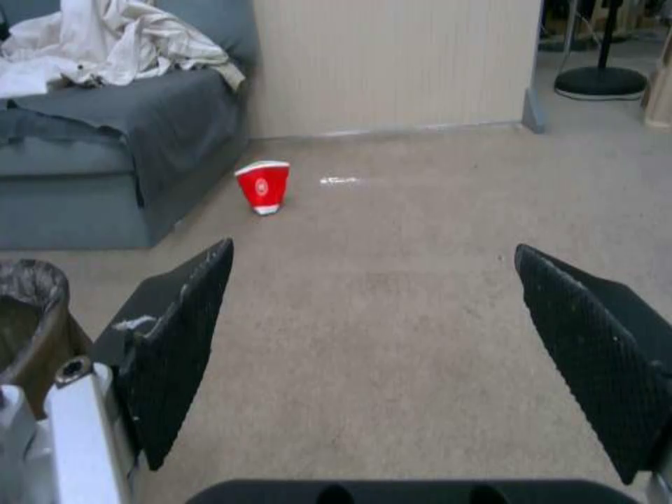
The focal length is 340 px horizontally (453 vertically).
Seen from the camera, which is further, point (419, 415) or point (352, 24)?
point (352, 24)

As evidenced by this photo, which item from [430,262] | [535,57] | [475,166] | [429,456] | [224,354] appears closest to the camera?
[429,456]

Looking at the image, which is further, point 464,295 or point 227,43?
point 227,43

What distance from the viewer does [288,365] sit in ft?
1.862

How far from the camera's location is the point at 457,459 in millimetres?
424

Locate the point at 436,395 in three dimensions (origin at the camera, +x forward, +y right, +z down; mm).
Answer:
(498, 148, 150)

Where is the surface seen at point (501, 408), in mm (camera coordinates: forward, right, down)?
(473, 231, 156)

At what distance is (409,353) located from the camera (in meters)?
0.563

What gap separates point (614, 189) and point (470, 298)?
1.989 feet

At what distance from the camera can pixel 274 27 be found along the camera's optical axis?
1.347m

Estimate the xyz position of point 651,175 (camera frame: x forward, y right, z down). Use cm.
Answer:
(97.0, 90.2, -17.7)

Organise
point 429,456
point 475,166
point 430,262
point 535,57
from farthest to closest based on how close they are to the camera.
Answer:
point 535,57, point 475,166, point 430,262, point 429,456

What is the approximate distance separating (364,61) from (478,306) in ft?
3.251

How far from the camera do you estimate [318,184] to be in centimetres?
111.0

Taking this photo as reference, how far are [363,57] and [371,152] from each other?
0.311 m

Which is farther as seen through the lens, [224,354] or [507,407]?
[224,354]

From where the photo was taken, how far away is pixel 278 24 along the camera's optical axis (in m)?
1.344

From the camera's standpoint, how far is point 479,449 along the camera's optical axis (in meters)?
0.431

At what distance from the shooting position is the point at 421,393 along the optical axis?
0.502m

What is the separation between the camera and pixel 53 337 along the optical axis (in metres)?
0.252

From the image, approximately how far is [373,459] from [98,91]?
0.999m

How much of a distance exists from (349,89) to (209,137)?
605 mm

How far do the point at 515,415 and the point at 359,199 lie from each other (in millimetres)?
639
